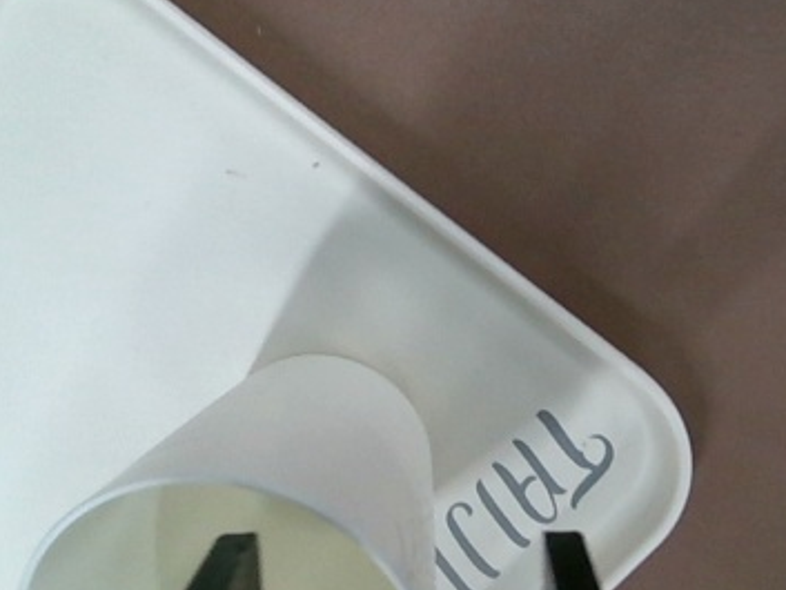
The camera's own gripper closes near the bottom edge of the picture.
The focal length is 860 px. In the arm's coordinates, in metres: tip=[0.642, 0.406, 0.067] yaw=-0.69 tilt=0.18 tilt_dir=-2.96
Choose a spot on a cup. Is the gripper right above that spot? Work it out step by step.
Cup: pixel (308, 459)
Going straight down, the gripper lands at: (413, 518)
Error right in the image ≈ -0.016 m
Error up in the image ≈ 0.023 m
Image right, in the arm's axes = (cos(yaw), sin(yaw)) = (cos(-0.69), sin(-0.69)) = (0.771, -0.637)
Image up, in the arm's axes = (-sin(yaw), cos(yaw)) = (0.637, 0.771)
Move = error right × image right + error up × image up = -0.016 × (0.771, -0.637) + 0.023 × (0.637, 0.771) = (0.002, 0.028) m
New position = tip + move = (0.642, 0.406) + (0.002, 0.028) = (0.644, 0.434) m
Distance to move = √(0.002² + 0.028²) = 0.028 m
Lined up (within 0.02 m)? 0.028 ≥ 0.02, so no
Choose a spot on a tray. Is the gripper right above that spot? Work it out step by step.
Tray: pixel (81, 219)
Going straight down, the gripper lands at: (413, 518)
Error right in the image ≈ -0.091 m
Error up in the image ≈ 0.054 m
Image right, in the arm's axes = (cos(yaw), sin(yaw)) = (cos(-0.69), sin(-0.69)) = (0.771, -0.637)
Image up, in the arm's axes = (-sin(yaw), cos(yaw)) = (0.637, 0.771)
Move = error right × image right + error up × image up = -0.091 × (0.771, -0.637) + 0.054 × (0.637, 0.771) = (-0.036, 0.100) m
New position = tip + move = (0.642, 0.406) + (-0.036, 0.100) = (0.606, 0.506) m
Distance to move = √((-0.036)² + 0.100²) = 0.106 m
Lined up (within 0.02 m)? 0.106 ≥ 0.02, so no
